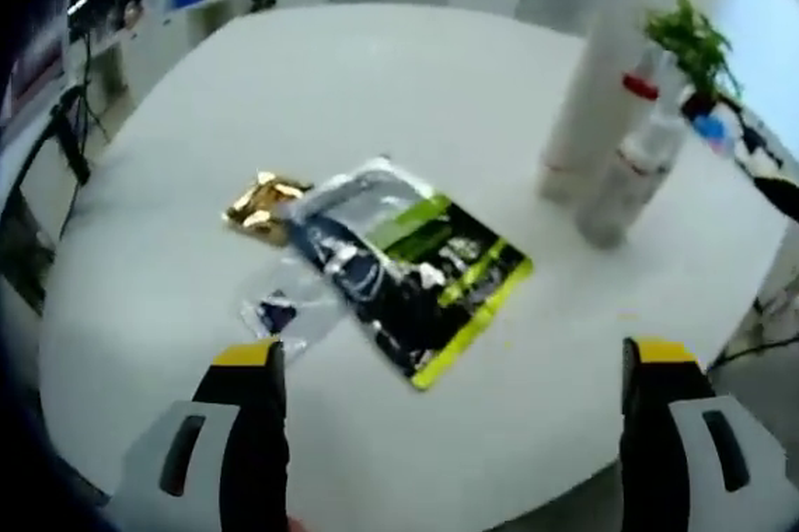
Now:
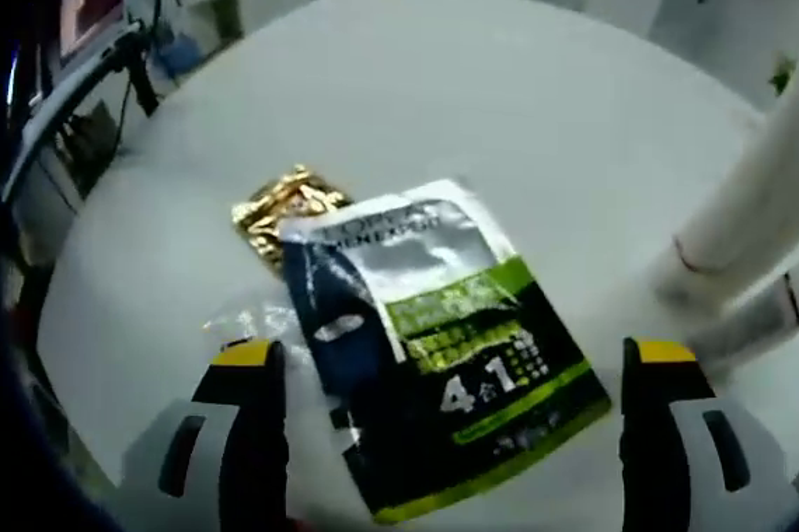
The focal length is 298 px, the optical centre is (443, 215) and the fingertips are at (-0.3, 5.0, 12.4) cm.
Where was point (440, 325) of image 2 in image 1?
[403, 238]
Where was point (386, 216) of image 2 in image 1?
[343, 187]
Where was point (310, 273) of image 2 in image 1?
[307, 232]
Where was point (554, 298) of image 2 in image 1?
[469, 210]
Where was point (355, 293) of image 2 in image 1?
[343, 235]
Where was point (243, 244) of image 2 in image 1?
[239, 235]
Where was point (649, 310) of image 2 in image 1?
[537, 203]
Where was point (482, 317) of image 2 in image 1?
[427, 228]
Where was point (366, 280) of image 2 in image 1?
[347, 226]
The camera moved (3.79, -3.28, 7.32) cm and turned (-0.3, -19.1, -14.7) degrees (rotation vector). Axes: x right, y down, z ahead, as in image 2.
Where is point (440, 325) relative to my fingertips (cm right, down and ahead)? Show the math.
Same point in image 1: (403, 238)
Lens distortion: small
With the camera's turn undone = (403, 238) rotated by (0.3, 19.1, 14.7) degrees = (498, 238)
Parallax in y = 238 - 325 = -87 px
Pixels from centre = 238 - 215 = 23 px
Depth = (focal length * move down - pixels from centre * move ahead) / parallax = (298 * (-3.28) - 23 * 7.32) / (-87) = (-977.44 - 168.36) / (-87) = -1145.8 / (-87) = 13.2 cm
Right of the camera ~ -0.1 cm
Down from the camera ~ 5.1 cm
From the fingertips = (right, down, depth) - fingertips = (-0.1, 5.1, 13.2) - (-0.3, 5.0, 12.4) = (0.2, 0.1, 0.8) cm
Between the fingers? maybe
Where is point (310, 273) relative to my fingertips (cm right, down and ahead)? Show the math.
Same point in image 1: (307, 232)
Lens distortion: small
With the camera's turn undone = (307, 232) rotated by (0.3, 19.1, 14.7) degrees = (414, 209)
Parallax in x = 414 - 310 = 104 px
Pixels from centre = 414 - 443 = -29 px
Depth = (focal length * move right - pixels from centre * move ahead) / parallax = (298 * 3.79 - (-29) * 7.32) / 104 = (1129.42 - (-212.28)) / 104 = 1341.7 / 104 = 12.9 cm
Right of the camera ~ -6.3 cm
Down from the camera ~ 2.8 cm
From the fingertips = (right, down, depth) - fingertips = (-6.3, 2.8, 12.9) - (-0.3, 5.0, 12.4) = (-6.0, -2.2, 0.5) cm
Between the fingers? no
